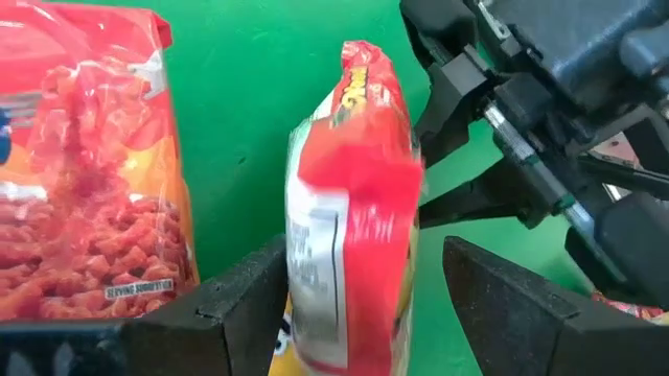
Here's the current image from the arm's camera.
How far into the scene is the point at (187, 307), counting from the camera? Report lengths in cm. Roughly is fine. 6
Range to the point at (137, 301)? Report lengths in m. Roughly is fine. 0.08
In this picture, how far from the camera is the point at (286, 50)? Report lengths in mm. 204
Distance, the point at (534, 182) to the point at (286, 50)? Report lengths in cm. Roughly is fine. 15
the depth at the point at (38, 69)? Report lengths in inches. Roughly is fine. 4
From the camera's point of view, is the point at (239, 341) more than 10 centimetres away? No
